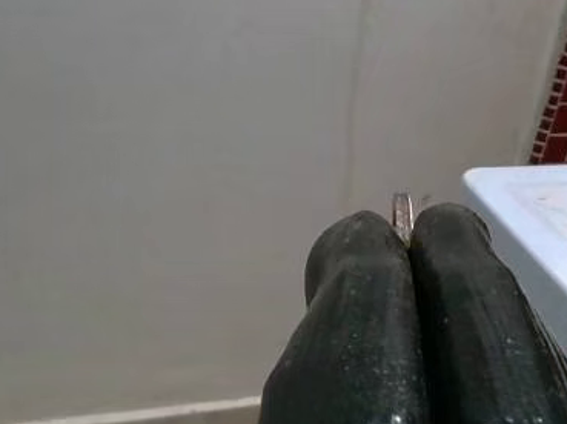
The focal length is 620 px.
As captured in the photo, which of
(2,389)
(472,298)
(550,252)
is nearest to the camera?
(472,298)

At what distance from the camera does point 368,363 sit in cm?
6.0

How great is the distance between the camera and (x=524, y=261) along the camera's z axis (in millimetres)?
402

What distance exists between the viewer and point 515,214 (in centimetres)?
43.8

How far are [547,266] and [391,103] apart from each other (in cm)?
53.7

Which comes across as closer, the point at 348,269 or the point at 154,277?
the point at 348,269

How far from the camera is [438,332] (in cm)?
6.7

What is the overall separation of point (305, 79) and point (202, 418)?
2.047 feet

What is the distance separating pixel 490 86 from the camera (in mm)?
896

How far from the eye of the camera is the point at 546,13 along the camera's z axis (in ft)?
2.802

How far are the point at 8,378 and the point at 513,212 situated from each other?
2.820 feet

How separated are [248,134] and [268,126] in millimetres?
30

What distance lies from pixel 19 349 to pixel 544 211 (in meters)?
0.827

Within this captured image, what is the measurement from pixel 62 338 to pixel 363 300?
1.004 metres

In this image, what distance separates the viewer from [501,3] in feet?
2.758

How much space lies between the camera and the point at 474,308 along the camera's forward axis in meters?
0.067

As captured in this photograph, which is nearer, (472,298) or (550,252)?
(472,298)

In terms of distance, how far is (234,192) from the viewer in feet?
3.018

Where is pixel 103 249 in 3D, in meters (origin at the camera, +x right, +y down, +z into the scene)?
(-0.253, 0.054, 0.930)

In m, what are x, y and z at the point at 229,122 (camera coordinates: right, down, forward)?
(-0.072, -0.123, 0.871)

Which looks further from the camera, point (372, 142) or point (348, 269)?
point (372, 142)

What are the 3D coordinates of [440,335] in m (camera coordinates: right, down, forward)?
(0.017, 0.013, 0.067)

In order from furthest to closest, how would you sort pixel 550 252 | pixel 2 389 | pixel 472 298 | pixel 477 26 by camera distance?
1. pixel 2 389
2. pixel 477 26
3. pixel 550 252
4. pixel 472 298
